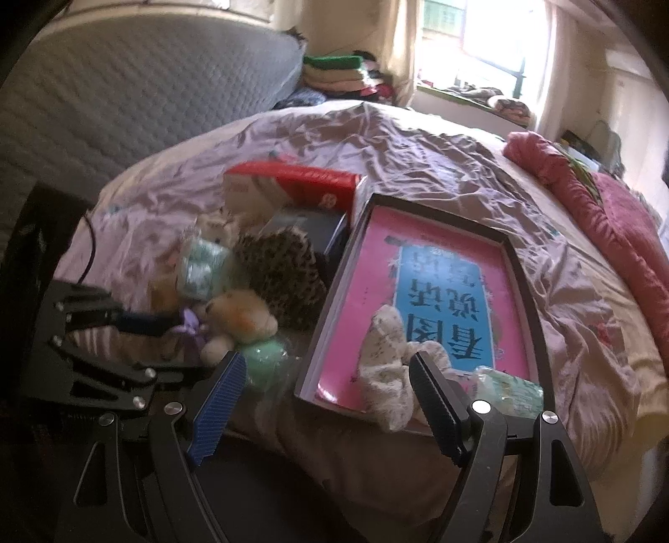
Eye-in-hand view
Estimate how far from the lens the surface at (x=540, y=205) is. Maybe 56 centimetres.
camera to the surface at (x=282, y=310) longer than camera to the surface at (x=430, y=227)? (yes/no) no
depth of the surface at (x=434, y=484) It's roughly 16 centimetres from the lens.
